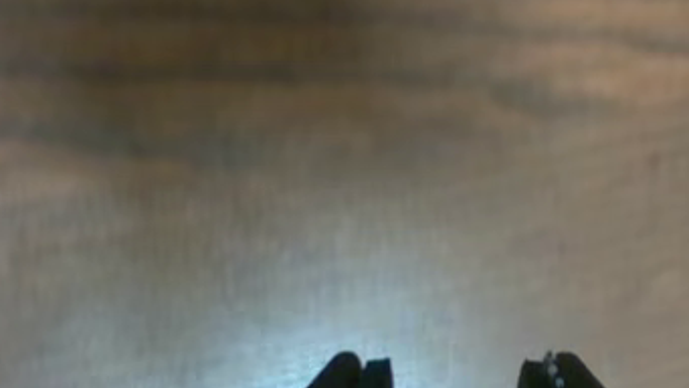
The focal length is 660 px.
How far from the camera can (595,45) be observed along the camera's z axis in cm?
17.9

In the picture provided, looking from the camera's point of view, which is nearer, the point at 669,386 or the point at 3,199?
the point at 3,199

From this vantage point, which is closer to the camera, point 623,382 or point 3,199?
point 3,199

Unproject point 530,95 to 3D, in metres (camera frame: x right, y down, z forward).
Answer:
(0.052, -0.027, 0.177)

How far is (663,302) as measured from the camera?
7.35 inches

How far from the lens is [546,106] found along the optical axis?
0.584 ft

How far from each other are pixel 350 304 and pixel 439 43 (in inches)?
2.86

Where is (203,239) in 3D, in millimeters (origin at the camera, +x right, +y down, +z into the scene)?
(-33, 11, 169)

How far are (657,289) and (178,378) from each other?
0.442 ft

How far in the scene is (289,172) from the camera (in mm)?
171

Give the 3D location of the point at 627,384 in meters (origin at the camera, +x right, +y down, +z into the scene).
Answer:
(0.084, 0.057, 0.187)

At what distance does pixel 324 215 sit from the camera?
172 mm

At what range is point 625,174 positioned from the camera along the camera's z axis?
18.2 cm

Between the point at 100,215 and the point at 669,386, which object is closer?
the point at 100,215

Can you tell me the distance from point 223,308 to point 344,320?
30mm

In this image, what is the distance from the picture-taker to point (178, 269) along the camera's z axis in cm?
16.9

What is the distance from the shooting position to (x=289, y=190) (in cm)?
17.1

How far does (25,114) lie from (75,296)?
4.3 centimetres

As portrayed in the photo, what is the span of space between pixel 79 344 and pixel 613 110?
15.1 centimetres

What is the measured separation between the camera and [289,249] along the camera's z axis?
0.564ft

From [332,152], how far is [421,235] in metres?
0.032
